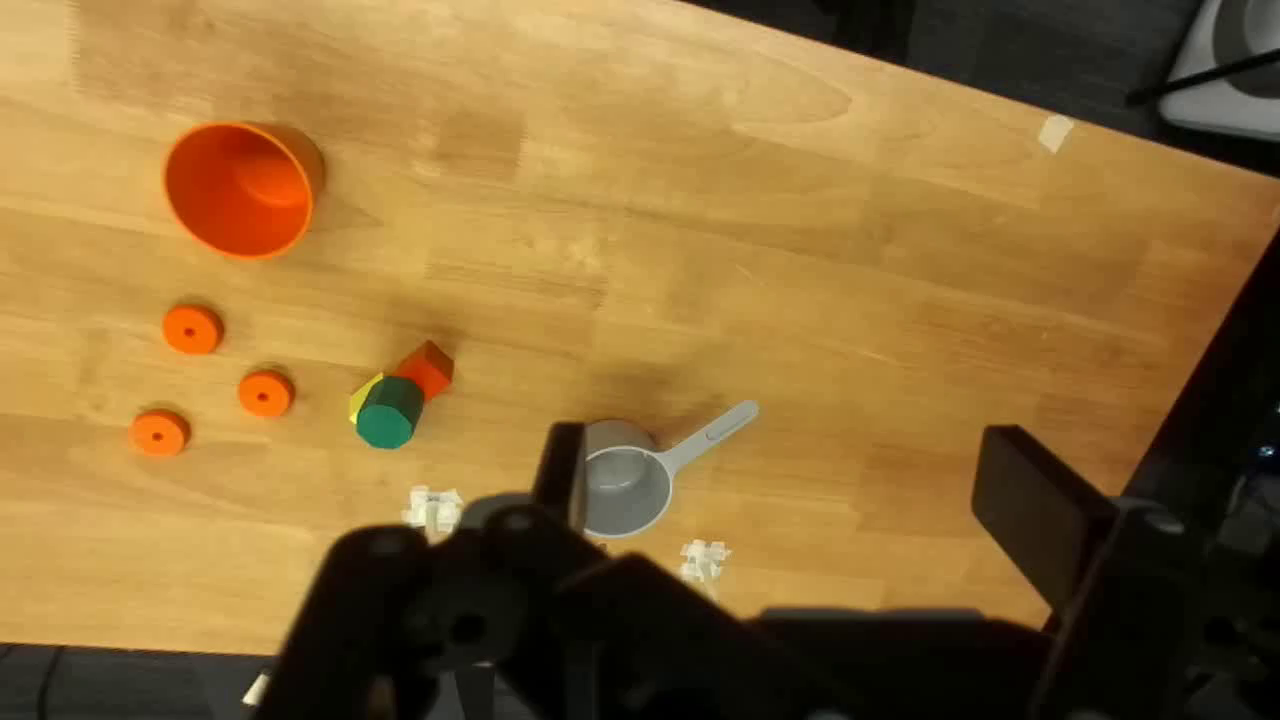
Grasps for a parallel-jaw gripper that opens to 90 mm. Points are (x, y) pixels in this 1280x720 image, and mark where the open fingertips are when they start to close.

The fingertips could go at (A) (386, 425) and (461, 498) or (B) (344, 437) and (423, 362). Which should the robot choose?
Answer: B

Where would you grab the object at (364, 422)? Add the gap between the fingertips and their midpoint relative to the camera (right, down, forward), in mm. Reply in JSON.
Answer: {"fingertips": [[368, 370], [431, 420]], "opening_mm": 58, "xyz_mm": [-174, 23, 526]}

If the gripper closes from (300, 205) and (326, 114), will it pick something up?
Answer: No

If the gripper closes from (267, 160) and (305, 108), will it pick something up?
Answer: Yes

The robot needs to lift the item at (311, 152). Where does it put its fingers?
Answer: [[277, 156], [308, 122]]

